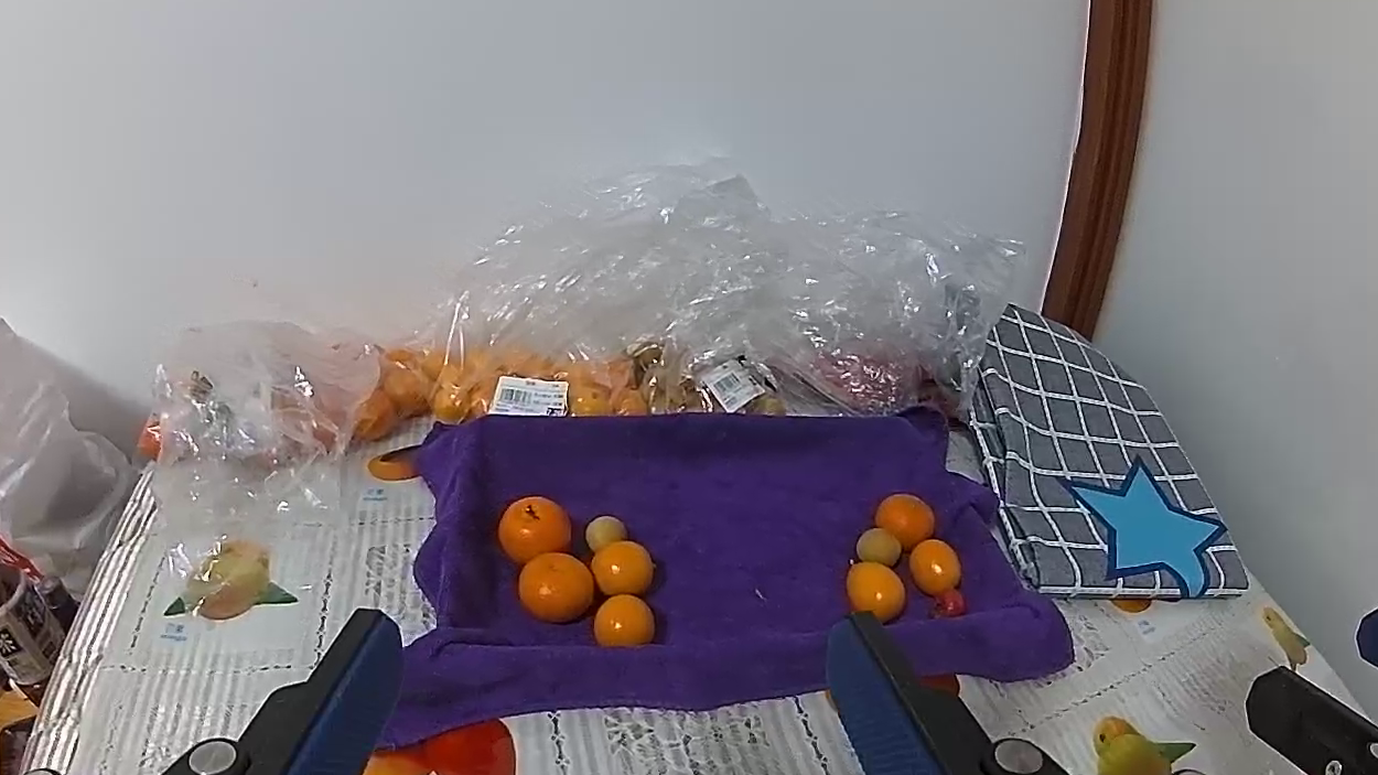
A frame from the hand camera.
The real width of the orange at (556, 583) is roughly four centimetres.
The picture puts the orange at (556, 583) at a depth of thirty-five centimetres.
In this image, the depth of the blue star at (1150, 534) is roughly forty centimetres.
